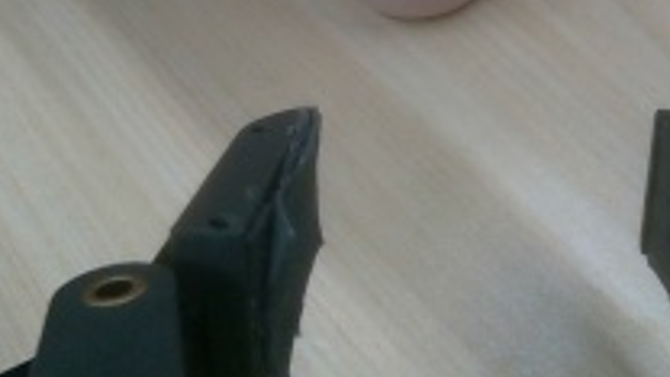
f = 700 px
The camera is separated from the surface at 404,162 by 15.4 cm.
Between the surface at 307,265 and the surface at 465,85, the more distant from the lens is the surface at 465,85.
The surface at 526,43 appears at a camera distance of 16.1 cm.
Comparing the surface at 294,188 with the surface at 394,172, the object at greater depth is the surface at 394,172.
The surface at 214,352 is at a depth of 7.4 cm.
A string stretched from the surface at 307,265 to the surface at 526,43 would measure 9.6 cm.
